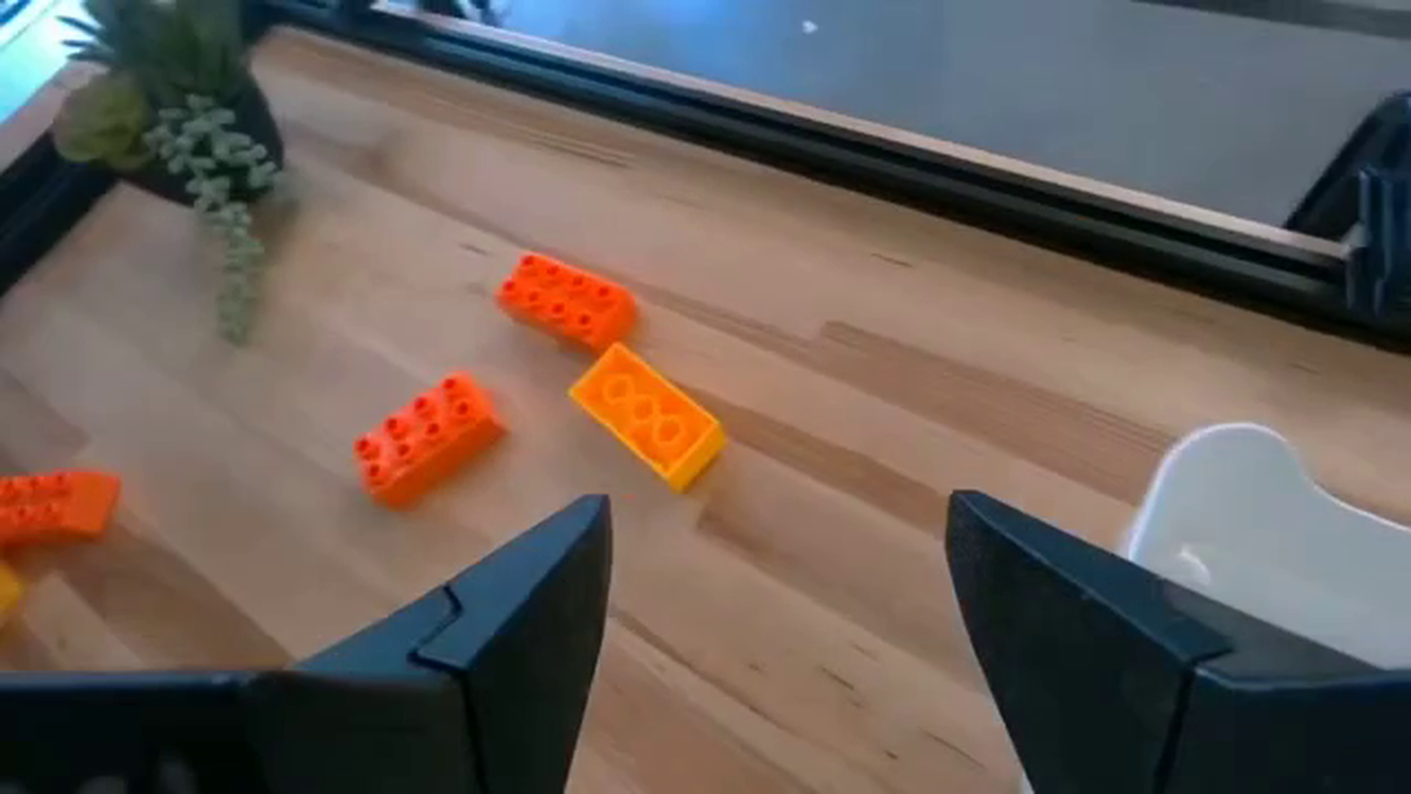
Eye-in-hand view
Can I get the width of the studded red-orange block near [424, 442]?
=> 36mm
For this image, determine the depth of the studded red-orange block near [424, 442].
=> 326mm
